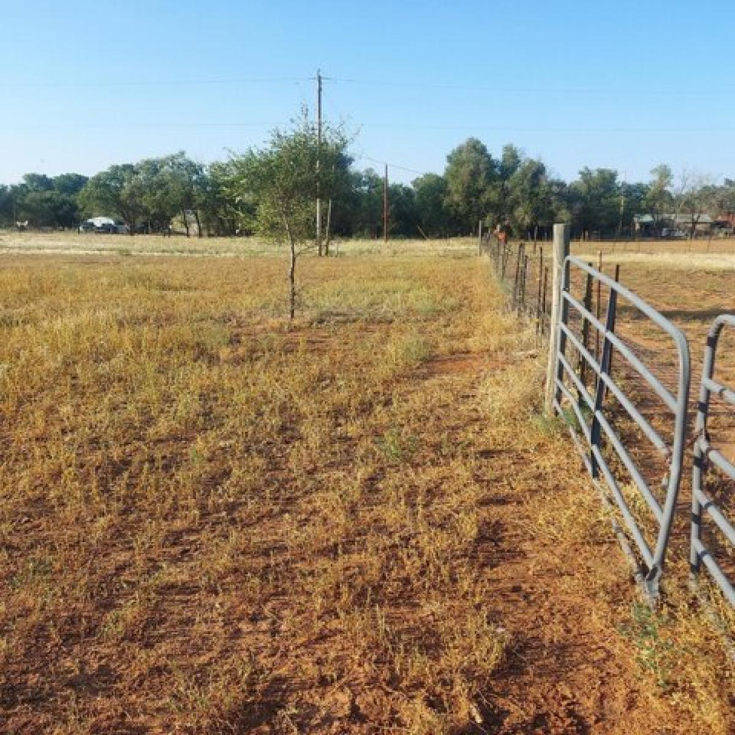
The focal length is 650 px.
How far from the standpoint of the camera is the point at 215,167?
13953mm

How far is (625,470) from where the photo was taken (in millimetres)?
4914

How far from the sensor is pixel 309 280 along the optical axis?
22344mm

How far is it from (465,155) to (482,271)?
4508 centimetres

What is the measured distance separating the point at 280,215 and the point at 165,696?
39.2ft

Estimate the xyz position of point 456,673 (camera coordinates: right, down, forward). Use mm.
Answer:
(394, 1354, 2896)

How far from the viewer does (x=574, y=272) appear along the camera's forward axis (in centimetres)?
2575

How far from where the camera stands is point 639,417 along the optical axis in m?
3.39

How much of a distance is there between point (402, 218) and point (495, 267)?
157 feet

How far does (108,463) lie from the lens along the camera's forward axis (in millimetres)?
5562

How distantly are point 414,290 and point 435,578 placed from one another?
14.7 m

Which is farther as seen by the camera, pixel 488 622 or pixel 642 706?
pixel 488 622

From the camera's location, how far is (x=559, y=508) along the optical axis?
14.7 feet

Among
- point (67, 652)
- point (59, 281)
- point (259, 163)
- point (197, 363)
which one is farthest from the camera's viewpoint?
point (59, 281)

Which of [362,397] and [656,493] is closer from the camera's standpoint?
[656,493]

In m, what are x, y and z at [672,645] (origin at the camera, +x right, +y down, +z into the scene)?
(1.31, 1.20, 2.81)

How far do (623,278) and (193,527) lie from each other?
21991 mm

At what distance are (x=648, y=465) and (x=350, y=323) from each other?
27.7ft

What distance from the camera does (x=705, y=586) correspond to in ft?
10.0

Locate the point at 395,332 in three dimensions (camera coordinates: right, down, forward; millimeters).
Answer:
(499, -620, 11719)

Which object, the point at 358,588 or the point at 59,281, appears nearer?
the point at 358,588

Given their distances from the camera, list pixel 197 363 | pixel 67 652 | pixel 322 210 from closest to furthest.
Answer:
pixel 67 652 < pixel 197 363 < pixel 322 210

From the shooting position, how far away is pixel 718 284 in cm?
2061
